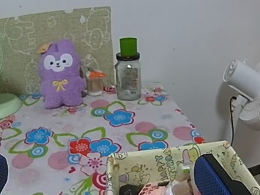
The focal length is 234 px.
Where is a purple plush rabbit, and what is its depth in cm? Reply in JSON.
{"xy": [62, 73], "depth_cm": 70.2}
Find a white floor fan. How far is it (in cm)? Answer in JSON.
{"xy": [259, 91], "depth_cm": 69.4}
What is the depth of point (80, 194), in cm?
38.4
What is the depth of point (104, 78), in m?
0.834
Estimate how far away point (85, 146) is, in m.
0.522
